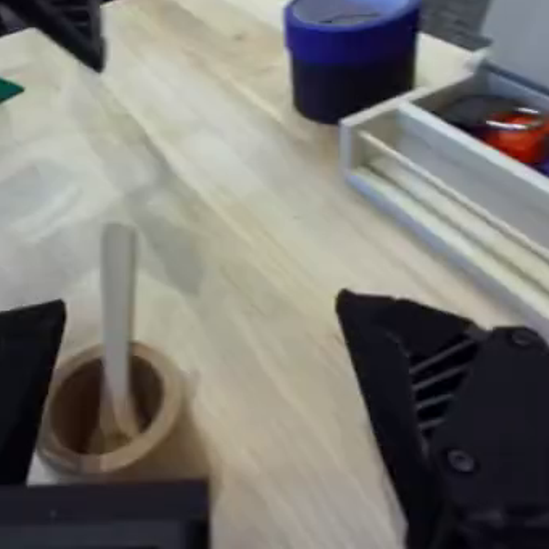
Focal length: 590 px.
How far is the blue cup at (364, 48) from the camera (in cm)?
40.4
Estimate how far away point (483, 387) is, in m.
0.127
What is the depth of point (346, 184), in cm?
38.3
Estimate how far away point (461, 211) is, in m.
0.327
